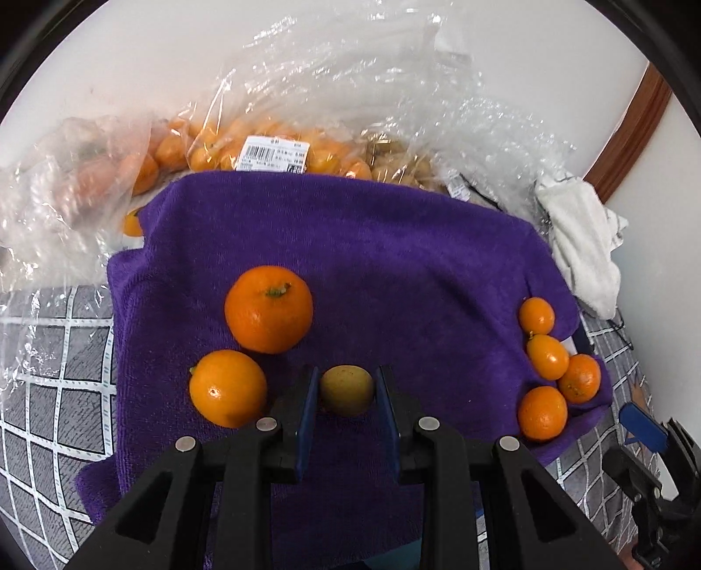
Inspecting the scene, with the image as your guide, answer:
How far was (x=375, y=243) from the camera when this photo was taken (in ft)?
0.630

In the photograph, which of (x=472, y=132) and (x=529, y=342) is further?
(x=472, y=132)

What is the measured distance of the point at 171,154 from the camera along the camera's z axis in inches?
7.15

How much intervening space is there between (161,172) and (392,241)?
0.221 m

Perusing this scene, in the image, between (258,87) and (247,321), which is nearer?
(247,321)

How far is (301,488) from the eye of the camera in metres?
0.102

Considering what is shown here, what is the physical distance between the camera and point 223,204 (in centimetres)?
15.0

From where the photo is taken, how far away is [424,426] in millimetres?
76

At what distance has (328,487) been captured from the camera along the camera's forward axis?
105 millimetres

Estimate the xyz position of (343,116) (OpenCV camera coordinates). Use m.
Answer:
(-0.002, -0.182, 0.217)

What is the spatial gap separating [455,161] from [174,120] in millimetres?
288

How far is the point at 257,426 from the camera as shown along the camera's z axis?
0.250 ft

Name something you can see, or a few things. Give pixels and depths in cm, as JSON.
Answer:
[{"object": "small yellow-brown fruit", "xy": [346, 391], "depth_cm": 10.9}, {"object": "purple towel", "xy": [394, 246], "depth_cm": 19.6}]

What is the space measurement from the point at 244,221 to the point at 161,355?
3.86 inches

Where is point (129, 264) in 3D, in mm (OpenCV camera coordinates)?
(-110, -20, 104)

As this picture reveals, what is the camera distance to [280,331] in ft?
0.373

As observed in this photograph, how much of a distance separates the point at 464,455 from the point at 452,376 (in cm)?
9.6

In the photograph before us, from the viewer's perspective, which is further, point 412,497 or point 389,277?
point 389,277
